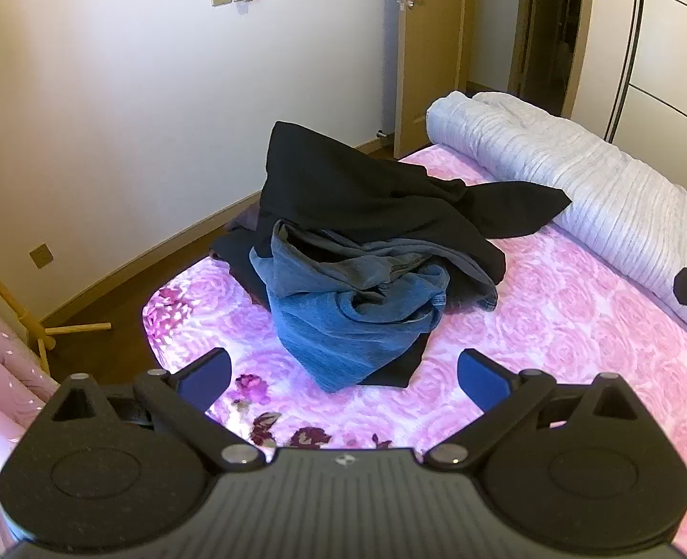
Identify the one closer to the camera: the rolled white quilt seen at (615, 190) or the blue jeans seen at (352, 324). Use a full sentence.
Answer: For the rolled white quilt seen at (615, 190) versus the blue jeans seen at (352, 324), closer to the camera is the blue jeans.
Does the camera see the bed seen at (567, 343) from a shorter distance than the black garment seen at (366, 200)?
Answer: no
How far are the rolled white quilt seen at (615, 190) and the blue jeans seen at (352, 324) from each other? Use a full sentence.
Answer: distance from the rolled white quilt seen at (615, 190) to the blue jeans seen at (352, 324) is roughly 892 mm
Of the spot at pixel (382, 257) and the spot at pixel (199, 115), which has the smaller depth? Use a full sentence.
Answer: For the spot at pixel (382, 257) versus the spot at pixel (199, 115), closer to the camera is the spot at pixel (382, 257).
